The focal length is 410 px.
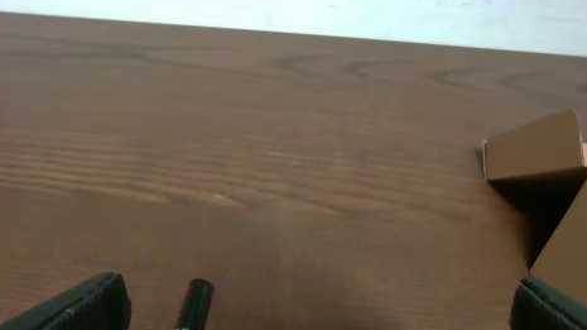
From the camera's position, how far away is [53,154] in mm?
369

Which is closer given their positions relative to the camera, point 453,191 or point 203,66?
point 453,191

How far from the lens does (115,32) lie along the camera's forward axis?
56.3 centimetres

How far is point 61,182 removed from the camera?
344mm

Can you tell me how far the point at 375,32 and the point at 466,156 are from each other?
0.843ft

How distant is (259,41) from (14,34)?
1.044ft

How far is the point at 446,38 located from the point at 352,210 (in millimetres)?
360

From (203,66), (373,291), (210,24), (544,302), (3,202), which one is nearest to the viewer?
(544,302)

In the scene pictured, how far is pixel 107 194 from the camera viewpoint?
1.101 feet

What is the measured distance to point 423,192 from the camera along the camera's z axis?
0.347 meters

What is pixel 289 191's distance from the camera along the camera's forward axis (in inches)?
13.54

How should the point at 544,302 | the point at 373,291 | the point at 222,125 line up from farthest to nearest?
the point at 222,125, the point at 373,291, the point at 544,302

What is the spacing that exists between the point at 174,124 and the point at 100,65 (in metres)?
0.161

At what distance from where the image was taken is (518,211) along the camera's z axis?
33.4 cm

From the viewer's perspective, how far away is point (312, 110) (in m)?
0.437

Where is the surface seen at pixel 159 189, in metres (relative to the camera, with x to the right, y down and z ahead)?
(-0.109, 0.019, 0.342)

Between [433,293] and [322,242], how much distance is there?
0.085 m

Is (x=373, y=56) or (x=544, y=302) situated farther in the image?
(x=373, y=56)

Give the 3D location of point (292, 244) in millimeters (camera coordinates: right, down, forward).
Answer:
(0, 58, 303)

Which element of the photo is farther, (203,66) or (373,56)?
(373,56)

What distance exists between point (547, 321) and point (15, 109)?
18.87 inches

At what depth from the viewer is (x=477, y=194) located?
0.348 m

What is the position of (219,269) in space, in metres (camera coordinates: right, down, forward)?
(-0.050, 0.071, 0.284)
